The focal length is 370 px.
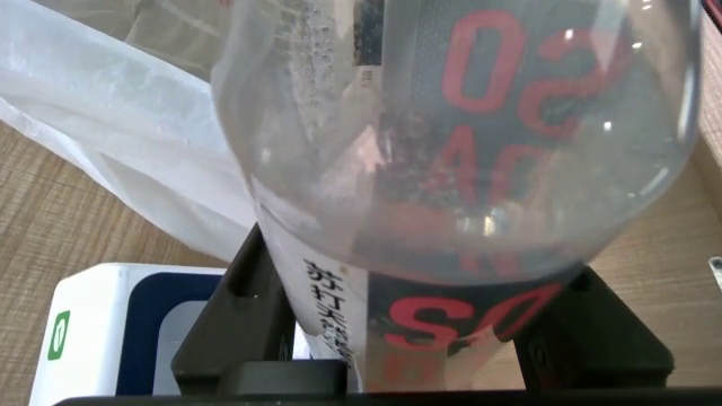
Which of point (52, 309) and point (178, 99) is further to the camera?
point (52, 309)

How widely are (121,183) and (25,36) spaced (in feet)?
0.207

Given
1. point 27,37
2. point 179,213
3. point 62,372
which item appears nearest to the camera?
point 27,37

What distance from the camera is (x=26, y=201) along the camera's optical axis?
168 millimetres

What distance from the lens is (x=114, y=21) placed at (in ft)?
0.738

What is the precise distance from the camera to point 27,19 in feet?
0.339

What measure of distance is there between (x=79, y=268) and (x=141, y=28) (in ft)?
0.521

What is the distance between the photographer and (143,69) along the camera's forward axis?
0.396 feet

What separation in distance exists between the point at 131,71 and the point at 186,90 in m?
0.017

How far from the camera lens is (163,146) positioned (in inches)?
5.17

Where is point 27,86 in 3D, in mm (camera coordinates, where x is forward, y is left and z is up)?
(111, 101, 36)

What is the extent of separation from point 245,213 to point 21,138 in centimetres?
11.6

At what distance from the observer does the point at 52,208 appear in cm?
17.4

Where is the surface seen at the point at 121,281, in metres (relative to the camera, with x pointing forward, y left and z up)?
(0.137, 0.088, -0.029)

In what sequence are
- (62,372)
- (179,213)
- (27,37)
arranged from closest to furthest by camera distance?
(27,37) → (62,372) → (179,213)

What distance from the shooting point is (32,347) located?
154 millimetres

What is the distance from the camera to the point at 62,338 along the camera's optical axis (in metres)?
0.141

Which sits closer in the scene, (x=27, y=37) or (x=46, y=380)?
(x=27, y=37)

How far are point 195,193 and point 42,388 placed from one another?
0.305 feet

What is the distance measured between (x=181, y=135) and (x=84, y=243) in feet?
0.320

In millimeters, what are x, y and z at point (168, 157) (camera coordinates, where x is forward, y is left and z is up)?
(136, 71, 18)

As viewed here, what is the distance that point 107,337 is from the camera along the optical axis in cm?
12.9

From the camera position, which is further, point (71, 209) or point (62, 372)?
point (71, 209)
